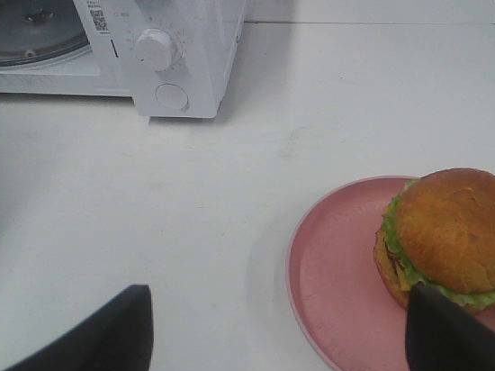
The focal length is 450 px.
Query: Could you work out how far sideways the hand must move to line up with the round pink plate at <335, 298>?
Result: Right by 5.1 cm.
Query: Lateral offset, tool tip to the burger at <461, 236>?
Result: Right by 12.9 cm.
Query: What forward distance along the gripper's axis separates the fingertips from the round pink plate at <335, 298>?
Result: 22.6 cm.
